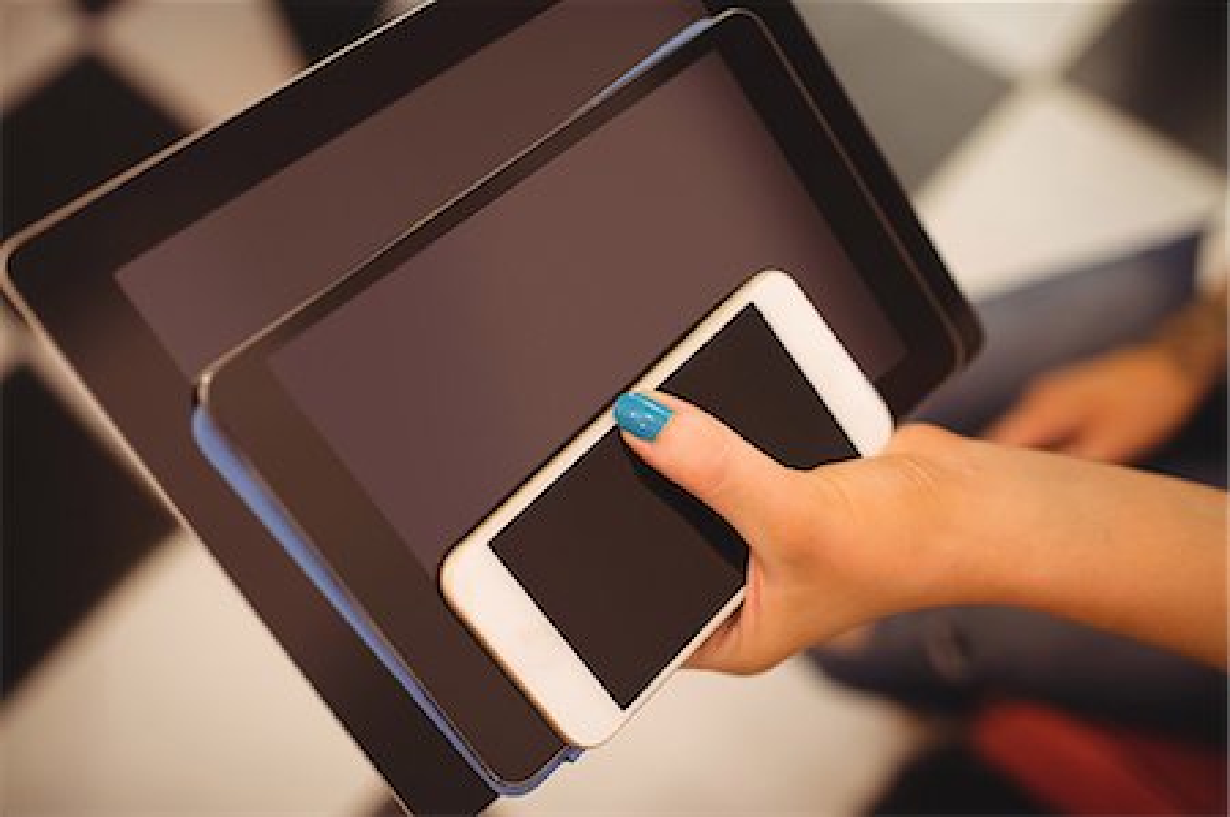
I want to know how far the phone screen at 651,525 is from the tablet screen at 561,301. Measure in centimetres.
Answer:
7.1 centimetres
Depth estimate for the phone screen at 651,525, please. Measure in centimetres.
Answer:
43.0 centimetres
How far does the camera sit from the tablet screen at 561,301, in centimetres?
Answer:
42.8 centimetres
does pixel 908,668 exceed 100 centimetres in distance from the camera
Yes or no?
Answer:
no
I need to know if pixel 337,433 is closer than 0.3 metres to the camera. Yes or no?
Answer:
no
